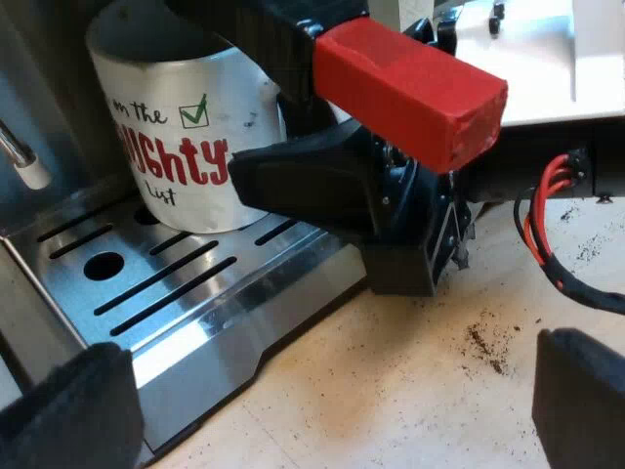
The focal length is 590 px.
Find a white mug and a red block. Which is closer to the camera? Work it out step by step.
White mug: pixel (191, 103), depth ≈ 23.8 cm
Red block: pixel (428, 102), depth ≈ 12.8 cm
Depths: 12.8 < 23.8
Closer: red block
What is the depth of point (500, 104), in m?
0.131
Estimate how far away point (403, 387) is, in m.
0.292
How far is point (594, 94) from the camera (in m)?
0.189
